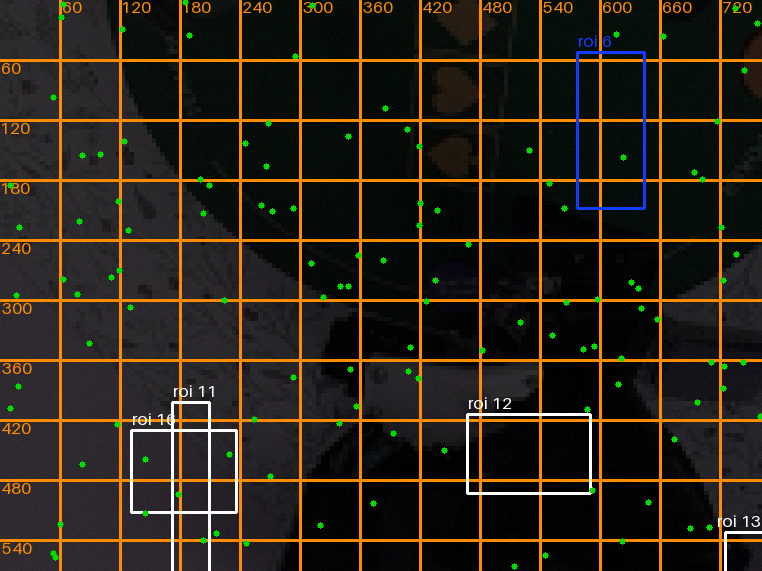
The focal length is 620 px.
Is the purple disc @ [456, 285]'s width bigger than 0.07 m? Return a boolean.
False
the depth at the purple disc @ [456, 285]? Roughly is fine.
Approx. 0.45 m
